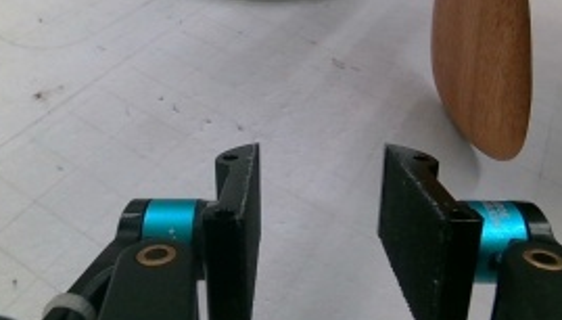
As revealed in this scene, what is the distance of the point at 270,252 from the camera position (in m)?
0.165

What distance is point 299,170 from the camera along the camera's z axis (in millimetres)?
193

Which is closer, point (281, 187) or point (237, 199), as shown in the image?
point (237, 199)

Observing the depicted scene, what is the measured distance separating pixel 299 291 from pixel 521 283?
0.329ft

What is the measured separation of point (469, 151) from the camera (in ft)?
0.707

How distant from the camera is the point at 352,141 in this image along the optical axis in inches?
8.21

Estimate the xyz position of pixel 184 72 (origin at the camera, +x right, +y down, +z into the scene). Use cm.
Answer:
(-4.7, -4.3, 22.2)

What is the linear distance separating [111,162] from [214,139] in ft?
0.141

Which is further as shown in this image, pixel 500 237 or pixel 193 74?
pixel 193 74

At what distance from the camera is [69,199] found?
16.7 cm

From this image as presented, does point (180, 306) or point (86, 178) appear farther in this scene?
point (86, 178)

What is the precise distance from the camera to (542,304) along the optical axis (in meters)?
0.060

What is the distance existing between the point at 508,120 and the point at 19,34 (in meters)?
0.229

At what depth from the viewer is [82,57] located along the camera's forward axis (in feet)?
0.718

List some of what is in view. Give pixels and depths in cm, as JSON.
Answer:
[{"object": "spatula blade", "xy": [483, 38], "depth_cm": 17.8}]

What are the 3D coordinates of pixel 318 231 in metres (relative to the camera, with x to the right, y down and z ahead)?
(0.014, 0.027, 0.174)

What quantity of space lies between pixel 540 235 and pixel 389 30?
220 millimetres

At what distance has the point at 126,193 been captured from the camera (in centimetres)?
17.2
